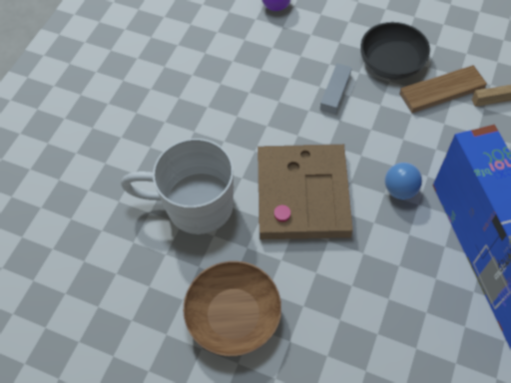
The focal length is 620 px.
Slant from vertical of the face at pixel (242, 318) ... 90°
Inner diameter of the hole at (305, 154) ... 1.1 centimetres
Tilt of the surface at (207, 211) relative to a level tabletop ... 88°
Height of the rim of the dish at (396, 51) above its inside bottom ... 1.9 centimetres
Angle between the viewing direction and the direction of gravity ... 30°
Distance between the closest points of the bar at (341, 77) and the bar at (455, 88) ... 6.3 centimetres
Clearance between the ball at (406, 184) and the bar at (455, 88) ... 8.8 centimetres
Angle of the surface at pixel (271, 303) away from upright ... 45°
